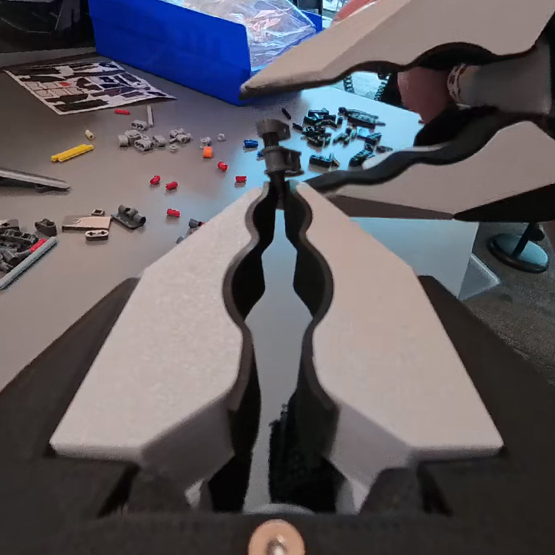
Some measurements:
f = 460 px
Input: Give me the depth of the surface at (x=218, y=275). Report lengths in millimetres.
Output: 95 mm.
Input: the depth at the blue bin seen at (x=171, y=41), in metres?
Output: 0.585 m.
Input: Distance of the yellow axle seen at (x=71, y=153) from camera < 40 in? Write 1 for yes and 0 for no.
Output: 1
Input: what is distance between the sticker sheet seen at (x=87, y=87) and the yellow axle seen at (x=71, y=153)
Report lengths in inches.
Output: 7.7 in.
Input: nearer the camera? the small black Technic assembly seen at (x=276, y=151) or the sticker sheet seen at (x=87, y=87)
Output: The small black Technic assembly.
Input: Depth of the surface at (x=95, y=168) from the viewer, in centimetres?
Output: 40.9 cm.
